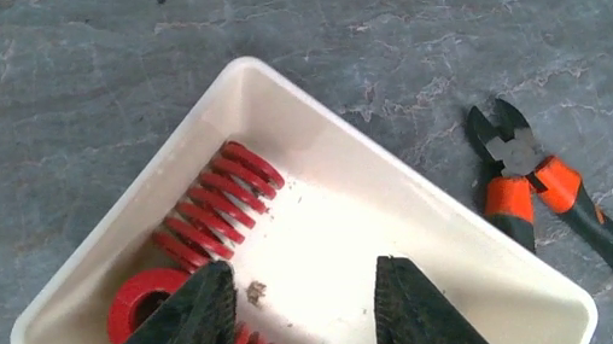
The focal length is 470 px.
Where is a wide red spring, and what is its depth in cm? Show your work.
Location: (227, 190)
Endpoints: (177, 262), (261, 158)
Apparent size = √((261 - 177)² + (262 - 158)²) = 134 px
Actual size ≈ 5.1 cm
Distance from the camera = focal length · actual size / apparent size = 470 · 5.1 / 134 = 17.9 cm
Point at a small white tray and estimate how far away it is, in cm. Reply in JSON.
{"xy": [351, 207], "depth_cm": 21.2}
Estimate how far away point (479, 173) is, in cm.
23.6
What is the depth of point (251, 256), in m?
0.206
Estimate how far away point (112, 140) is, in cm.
21.3
